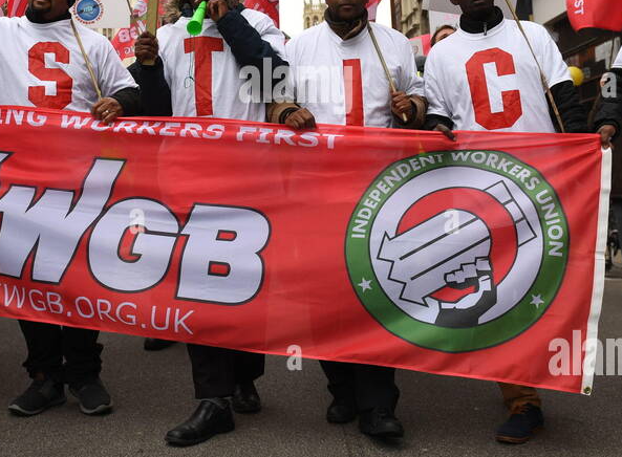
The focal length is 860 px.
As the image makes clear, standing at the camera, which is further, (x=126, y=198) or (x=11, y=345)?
(x=11, y=345)

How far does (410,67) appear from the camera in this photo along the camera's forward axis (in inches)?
172

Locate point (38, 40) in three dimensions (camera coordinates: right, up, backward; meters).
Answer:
(-1.44, 0.99, -4.43)

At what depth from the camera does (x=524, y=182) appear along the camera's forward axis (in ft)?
13.2

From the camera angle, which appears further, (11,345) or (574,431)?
(11,345)

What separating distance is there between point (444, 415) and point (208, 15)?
2288 millimetres

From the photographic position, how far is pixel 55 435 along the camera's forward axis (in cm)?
392

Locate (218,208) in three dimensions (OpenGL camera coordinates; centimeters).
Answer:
(-45, 11, -422)

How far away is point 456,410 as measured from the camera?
4379mm

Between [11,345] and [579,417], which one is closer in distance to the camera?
[579,417]

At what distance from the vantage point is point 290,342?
4062 millimetres

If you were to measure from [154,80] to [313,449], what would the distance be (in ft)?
6.70

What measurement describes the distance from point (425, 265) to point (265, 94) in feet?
3.85

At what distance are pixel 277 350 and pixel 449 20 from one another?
208 inches

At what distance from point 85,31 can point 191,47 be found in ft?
2.07

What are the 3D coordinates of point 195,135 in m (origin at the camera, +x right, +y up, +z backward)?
(-0.58, 0.47, -4.27)

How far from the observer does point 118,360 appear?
5.57 m

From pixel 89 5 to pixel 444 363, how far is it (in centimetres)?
1024

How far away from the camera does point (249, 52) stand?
4.16 m

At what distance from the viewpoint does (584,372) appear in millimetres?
3817

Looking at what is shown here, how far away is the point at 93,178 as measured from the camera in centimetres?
434
